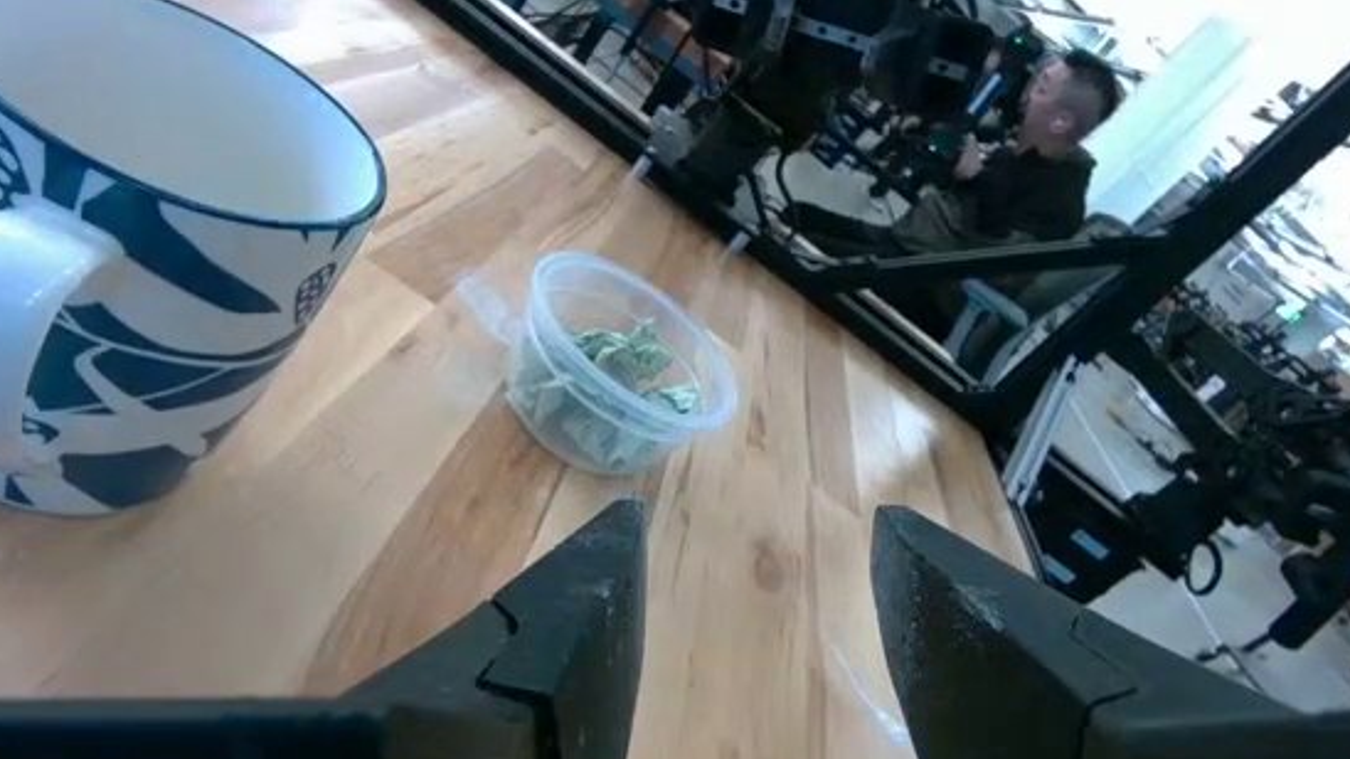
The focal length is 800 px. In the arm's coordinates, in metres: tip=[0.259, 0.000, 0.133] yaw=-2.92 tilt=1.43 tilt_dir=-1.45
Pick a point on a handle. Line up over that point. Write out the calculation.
Handle: pixel (20, 257)
Spot straight below the gripper: below the image
Error right in the image ≈ -0.118 m
Error up in the image ≈ 0.045 m
Image right, in the arm's axes = (cos(yaw), sin(yaw)) = (cos(-2.92), sin(-2.92)) = (-0.976, -0.220)
Image up, in the arm's axes = (-sin(yaw), cos(yaw)) = (0.220, -0.976)
Move = error right · image right + error up · image up = -0.118 · (-0.976, -0.220) + 0.045 · (0.220, -0.976) = (0.125, -0.018) m
Target = tip + move = (0.259, 0.000) + (0.125, -0.018) = (0.384, -0.018) m
Length of the move = √(0.125² + (-0.018)²) = 0.126 m
Lined up already (within 0.02 m)? 0.126 ≥ 0.02, so no
